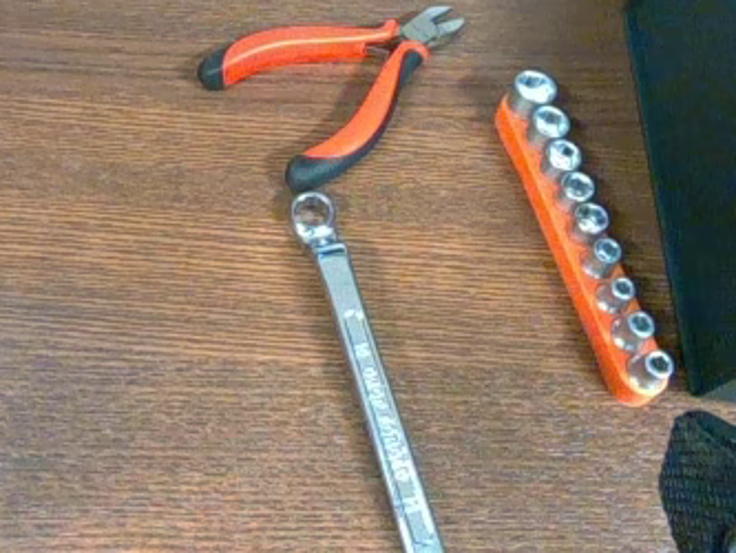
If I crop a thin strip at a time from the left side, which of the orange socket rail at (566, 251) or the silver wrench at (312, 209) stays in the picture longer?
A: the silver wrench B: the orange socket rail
B
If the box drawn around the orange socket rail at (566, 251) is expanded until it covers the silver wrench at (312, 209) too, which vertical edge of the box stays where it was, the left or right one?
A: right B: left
A
